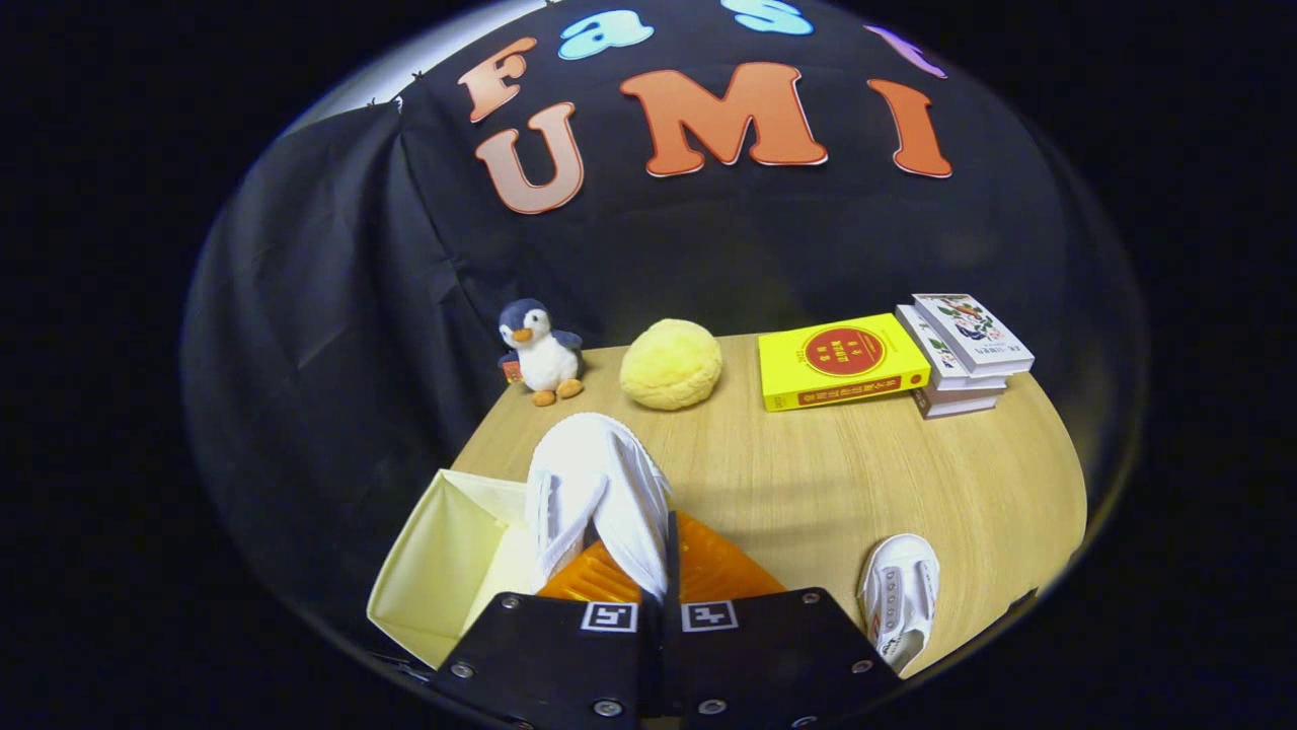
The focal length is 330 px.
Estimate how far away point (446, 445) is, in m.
0.930
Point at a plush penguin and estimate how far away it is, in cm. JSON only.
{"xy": [547, 356], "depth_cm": 58.3}
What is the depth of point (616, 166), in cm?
55.6
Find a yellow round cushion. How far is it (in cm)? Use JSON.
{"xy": [673, 356], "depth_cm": 47.1}
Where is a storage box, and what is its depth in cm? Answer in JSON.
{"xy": [461, 559], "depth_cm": 28.4}
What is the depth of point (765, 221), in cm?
56.3
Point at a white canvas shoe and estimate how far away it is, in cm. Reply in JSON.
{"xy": [903, 569], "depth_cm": 20.2}
